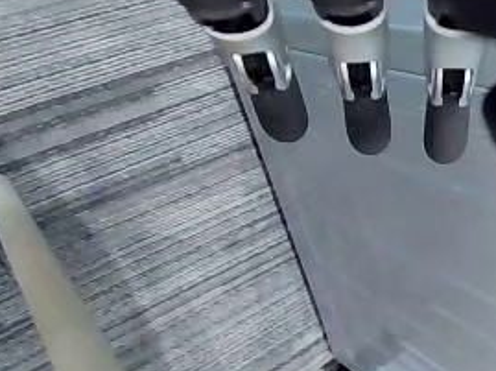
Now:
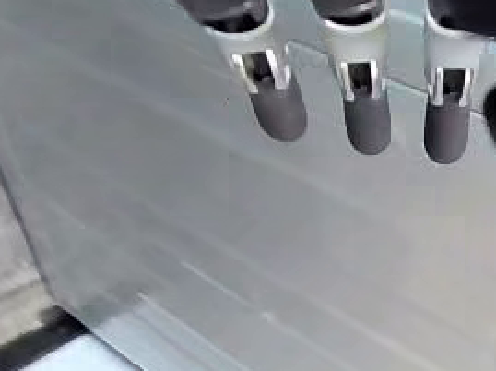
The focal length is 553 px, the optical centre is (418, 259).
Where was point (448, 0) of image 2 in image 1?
on the gripper
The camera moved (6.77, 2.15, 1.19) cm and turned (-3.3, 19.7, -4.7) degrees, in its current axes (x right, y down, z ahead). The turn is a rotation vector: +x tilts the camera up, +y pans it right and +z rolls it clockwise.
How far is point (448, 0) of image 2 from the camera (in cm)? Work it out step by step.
Same point in image 1: it moves with the camera, so can't triangulate
Depth by eye ≈ 6.2 cm
